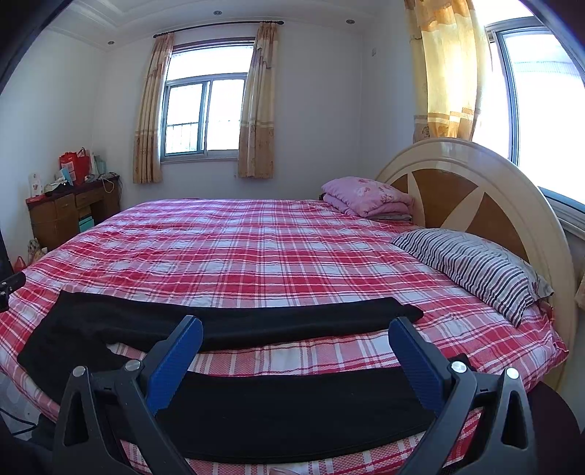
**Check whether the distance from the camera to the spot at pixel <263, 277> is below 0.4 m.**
nope

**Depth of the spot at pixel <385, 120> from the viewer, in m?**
1.61 m

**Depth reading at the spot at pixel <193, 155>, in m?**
2.14 m

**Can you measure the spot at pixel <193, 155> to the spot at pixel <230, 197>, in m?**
0.66 m

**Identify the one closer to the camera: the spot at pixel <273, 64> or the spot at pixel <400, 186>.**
the spot at pixel <400, 186>

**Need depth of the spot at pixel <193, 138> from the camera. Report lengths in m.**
2.12 m

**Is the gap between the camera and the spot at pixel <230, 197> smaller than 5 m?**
yep

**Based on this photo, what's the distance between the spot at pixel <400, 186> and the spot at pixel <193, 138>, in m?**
2.17 m

